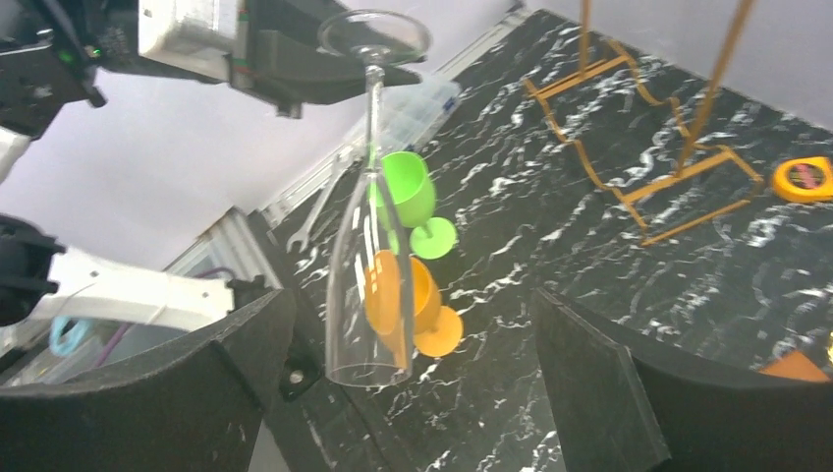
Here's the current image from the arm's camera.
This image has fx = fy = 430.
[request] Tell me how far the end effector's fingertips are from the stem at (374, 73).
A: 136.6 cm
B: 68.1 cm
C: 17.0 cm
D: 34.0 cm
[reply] C
